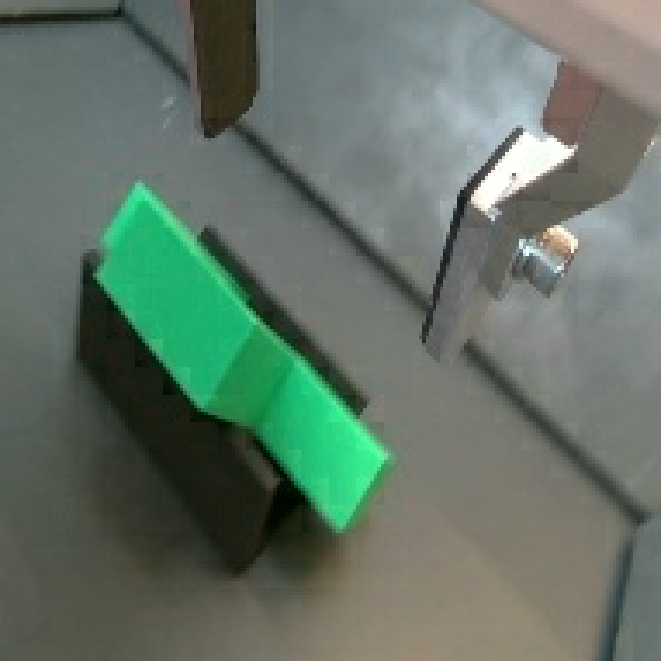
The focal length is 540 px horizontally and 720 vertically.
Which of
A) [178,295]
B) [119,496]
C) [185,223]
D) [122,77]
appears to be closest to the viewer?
[178,295]

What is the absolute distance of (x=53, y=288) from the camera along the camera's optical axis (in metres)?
0.285

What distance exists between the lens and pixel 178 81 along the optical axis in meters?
0.484

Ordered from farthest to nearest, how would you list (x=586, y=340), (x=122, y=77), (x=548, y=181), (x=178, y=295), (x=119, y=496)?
1. (x=122, y=77)
2. (x=586, y=340)
3. (x=119, y=496)
4. (x=178, y=295)
5. (x=548, y=181)

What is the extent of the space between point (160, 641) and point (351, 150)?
0.326m

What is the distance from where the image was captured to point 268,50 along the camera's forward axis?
0.480m

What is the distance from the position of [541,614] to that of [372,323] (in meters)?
0.167

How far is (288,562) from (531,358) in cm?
22.7

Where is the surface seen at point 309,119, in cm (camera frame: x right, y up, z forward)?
(-1.8, 13.5, 46.0)

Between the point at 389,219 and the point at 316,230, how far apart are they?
2.27 inches

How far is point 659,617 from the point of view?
293 millimetres

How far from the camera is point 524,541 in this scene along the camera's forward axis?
1.038ft

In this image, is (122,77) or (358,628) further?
(122,77)

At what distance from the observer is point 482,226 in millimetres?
103

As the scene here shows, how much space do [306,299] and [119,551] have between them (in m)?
0.186

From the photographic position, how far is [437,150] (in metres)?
0.435

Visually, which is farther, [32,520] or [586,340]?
[586,340]

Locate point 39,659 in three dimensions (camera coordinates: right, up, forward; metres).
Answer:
(-0.103, -0.087, 0.184)

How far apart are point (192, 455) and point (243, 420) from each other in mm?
28

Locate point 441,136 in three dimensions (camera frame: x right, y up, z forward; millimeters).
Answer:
(88, 116, 437)

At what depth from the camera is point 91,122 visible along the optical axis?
391mm

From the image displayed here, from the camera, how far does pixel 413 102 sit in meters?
0.447

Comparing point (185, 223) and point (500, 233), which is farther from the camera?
point (185, 223)
